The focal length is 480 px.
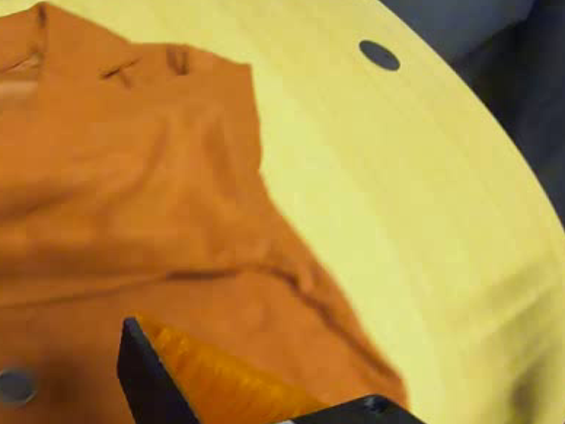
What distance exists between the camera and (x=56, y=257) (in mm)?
216

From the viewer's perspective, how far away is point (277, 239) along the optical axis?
0.28m

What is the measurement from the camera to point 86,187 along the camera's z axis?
0.24 metres

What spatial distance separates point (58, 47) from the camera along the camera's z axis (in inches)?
11.68

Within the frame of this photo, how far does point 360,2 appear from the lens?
559mm

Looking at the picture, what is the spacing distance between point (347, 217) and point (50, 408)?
229mm

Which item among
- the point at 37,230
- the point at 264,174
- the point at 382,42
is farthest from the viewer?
the point at 382,42

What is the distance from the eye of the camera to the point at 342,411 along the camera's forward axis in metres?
0.10

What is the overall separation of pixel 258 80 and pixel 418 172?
6.55 inches

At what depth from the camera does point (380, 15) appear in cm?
56.4

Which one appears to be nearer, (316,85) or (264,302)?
(264,302)

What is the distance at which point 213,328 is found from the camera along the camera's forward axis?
0.783 ft

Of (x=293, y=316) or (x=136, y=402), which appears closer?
(x=136, y=402)

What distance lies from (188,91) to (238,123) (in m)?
0.04

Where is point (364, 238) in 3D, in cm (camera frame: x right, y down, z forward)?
(6.0, 2.1, 33.0)

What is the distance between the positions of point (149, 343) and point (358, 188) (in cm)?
25.0

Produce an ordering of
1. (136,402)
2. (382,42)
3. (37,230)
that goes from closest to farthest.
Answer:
(136,402), (37,230), (382,42)

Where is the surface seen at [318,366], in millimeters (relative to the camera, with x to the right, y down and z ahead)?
(30, 95, 256)

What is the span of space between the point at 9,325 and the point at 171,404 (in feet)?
0.43

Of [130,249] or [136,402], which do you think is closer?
[136,402]

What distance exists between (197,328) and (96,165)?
123 mm

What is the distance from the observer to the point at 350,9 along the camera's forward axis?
20.95 inches

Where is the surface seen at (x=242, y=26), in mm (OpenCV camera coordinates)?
(-25, -192, 412)
